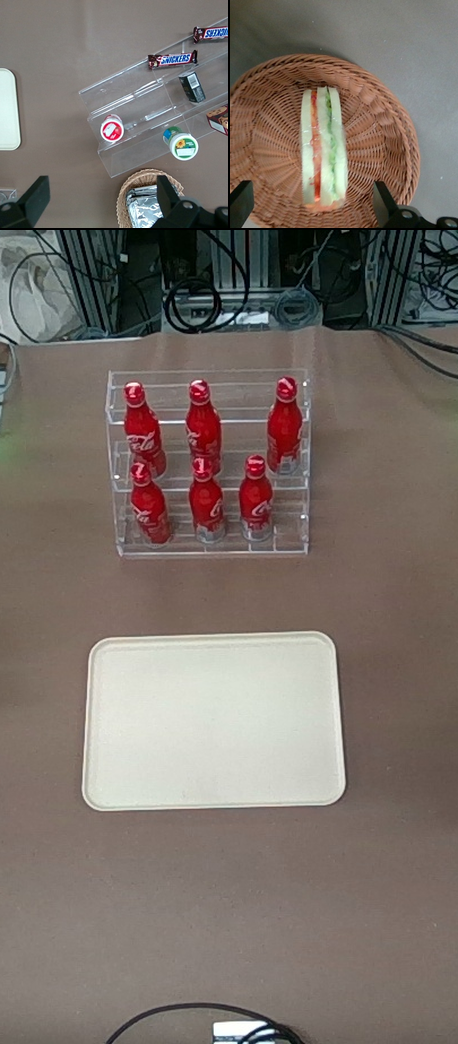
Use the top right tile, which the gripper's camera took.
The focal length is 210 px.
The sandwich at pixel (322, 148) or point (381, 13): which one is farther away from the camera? Point (381, 13) is deeper.
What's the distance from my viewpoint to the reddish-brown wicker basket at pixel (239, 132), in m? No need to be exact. Looks like 0.31 m.
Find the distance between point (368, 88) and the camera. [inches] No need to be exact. About 10 in from the camera.
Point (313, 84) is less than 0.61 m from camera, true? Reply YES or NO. YES
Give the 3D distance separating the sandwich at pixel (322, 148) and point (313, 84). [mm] Approximately 106 mm.
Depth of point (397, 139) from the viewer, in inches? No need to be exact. Around 11 in.
